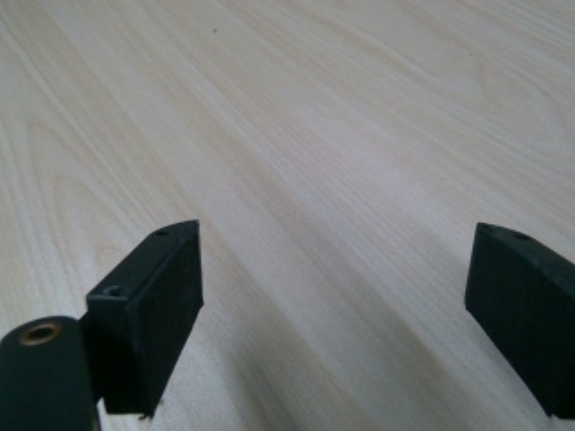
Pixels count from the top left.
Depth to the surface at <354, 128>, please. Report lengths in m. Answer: Looks like 0.165m.
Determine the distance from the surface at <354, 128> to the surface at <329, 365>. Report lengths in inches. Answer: Close to 3.8in.
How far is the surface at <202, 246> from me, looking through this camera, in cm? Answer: About 14.0cm from the camera.
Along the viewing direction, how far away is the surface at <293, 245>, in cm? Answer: Looks like 13.8cm.
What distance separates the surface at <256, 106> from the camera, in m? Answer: Roughly 0.177m.
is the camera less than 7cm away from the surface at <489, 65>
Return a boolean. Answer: false
